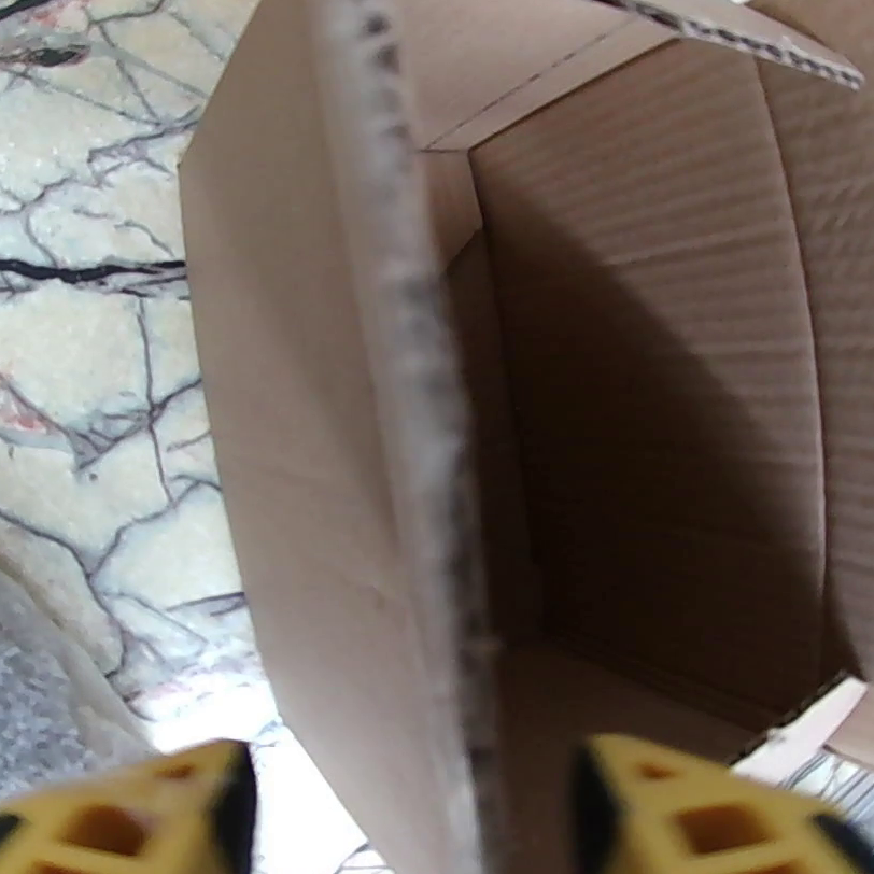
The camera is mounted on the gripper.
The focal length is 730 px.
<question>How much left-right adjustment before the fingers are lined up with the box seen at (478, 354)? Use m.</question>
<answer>Right 0.041 m.</answer>
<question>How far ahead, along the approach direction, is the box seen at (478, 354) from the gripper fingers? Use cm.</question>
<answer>22.7 cm.</answer>
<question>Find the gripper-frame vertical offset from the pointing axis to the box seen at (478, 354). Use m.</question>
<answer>Down 0.036 m.</answer>
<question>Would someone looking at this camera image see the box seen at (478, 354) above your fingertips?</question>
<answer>Yes.</answer>
